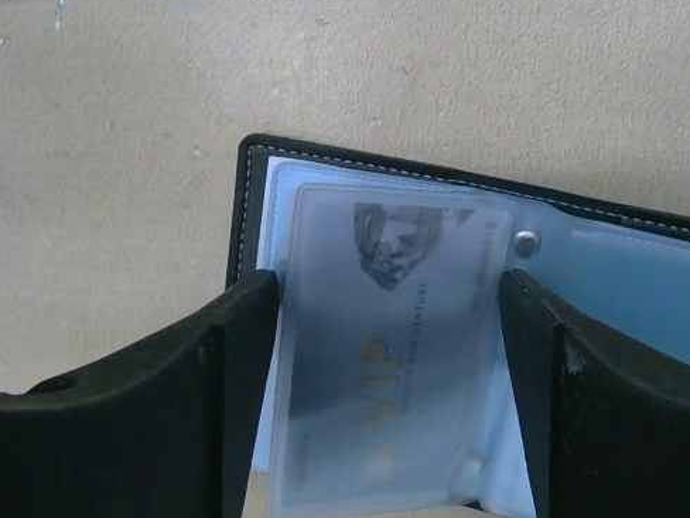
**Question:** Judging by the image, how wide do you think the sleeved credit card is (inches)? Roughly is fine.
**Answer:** 2

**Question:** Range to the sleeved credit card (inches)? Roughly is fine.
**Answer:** 6

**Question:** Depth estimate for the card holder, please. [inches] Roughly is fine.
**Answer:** 6

